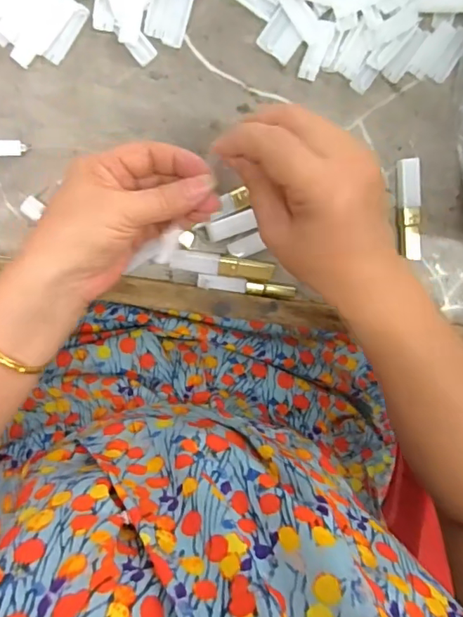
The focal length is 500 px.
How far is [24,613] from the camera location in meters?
0.203

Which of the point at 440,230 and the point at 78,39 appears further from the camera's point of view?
the point at 440,230

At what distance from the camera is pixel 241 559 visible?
0.738ft

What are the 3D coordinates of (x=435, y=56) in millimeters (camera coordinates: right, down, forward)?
(146, -185, 384)

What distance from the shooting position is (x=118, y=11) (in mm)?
331

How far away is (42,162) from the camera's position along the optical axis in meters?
0.347

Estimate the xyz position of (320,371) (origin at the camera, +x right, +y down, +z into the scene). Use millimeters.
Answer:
(75, 55, 463)

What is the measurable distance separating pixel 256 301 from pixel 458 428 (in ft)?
0.493

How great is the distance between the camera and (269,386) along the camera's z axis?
0.441 metres

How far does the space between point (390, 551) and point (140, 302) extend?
0.692 ft

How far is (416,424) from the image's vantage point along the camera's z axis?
33.9 centimetres

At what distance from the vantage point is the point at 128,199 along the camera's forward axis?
0.274 meters

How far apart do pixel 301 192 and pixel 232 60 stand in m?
0.169

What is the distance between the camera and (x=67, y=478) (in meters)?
0.270

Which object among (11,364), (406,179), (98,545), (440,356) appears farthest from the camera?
(406,179)

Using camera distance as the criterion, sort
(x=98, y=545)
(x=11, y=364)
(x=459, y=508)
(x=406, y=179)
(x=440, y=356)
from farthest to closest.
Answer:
(x=406, y=179) > (x=459, y=508) > (x=440, y=356) > (x=11, y=364) > (x=98, y=545)

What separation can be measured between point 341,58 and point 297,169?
0.169 m

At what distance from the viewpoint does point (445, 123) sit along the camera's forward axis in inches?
15.59

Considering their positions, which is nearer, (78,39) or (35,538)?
(35,538)

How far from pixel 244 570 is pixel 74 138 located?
0.292 meters

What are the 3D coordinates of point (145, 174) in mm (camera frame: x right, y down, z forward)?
(-54, -81, 298)

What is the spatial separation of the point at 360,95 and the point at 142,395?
278 millimetres
